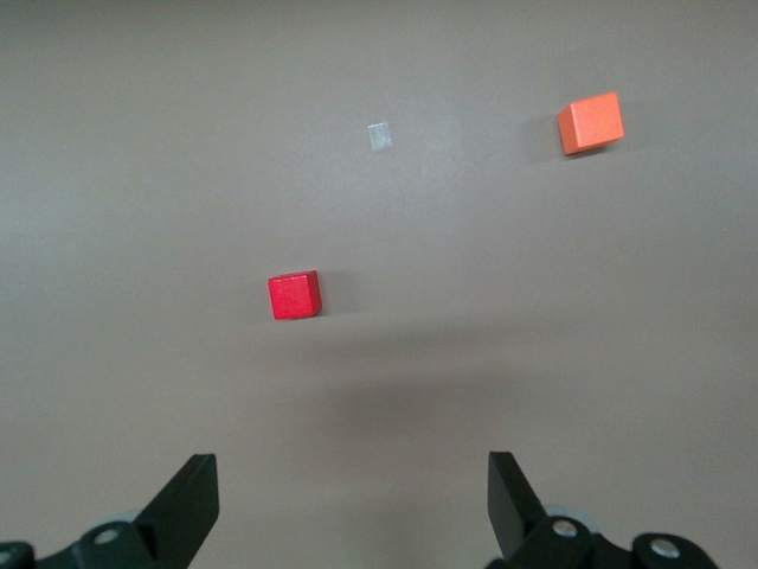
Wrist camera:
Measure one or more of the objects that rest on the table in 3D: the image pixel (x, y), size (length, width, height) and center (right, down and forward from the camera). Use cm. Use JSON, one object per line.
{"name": "orange cube", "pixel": [596, 121], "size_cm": [5.7, 5.2, 4.3], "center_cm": [23.1, -17.5, 50.8]}
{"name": "red cube", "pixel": [295, 295], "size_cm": [5.2, 5.1, 4.6], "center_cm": [-9.8, 1.2, 55.3]}

